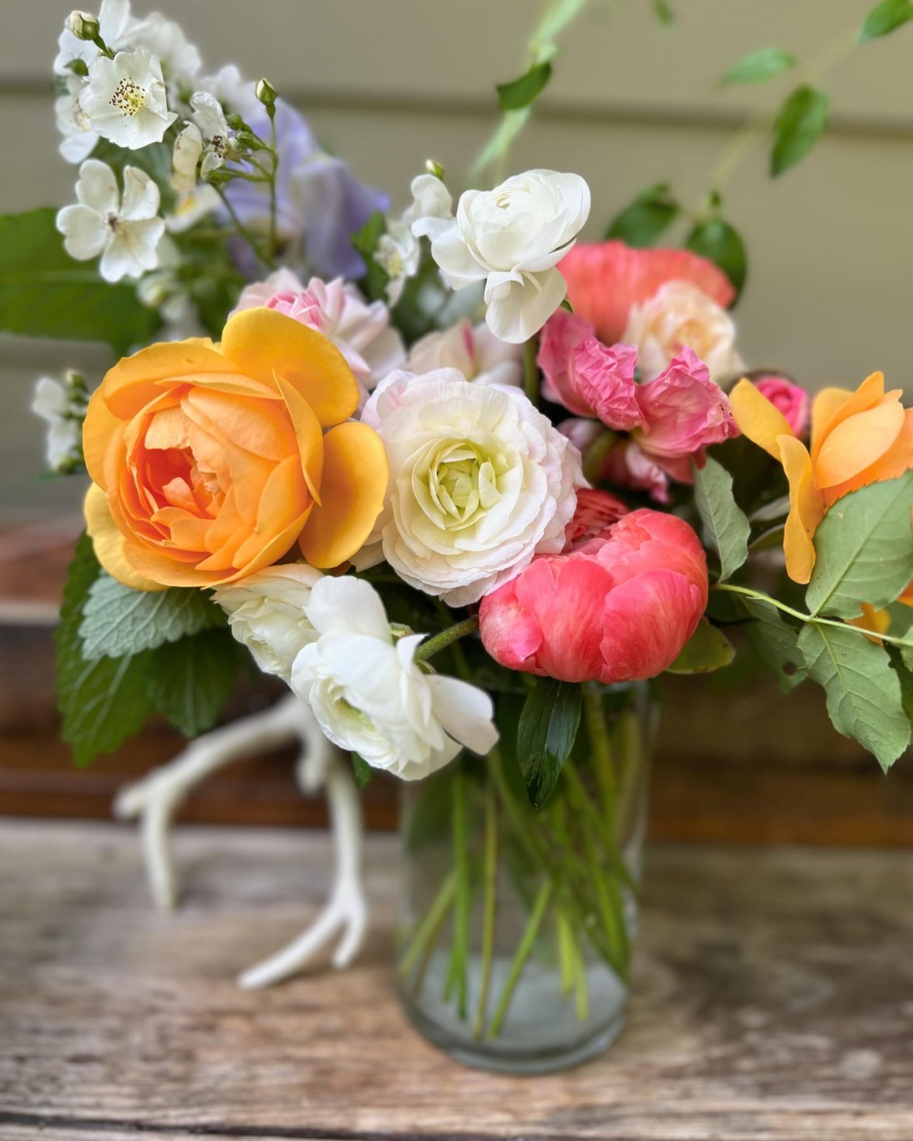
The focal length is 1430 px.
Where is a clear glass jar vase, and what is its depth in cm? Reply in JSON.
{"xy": [525, 896], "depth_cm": 55.2}
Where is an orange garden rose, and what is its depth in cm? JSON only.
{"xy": [229, 456], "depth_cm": 40.7}
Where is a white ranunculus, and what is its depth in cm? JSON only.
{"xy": [467, 483], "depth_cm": 42.4}
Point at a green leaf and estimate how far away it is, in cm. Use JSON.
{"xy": [98, 681], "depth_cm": 49.9}
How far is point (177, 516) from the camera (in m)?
0.41
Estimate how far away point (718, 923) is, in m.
0.66
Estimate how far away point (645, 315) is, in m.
0.47
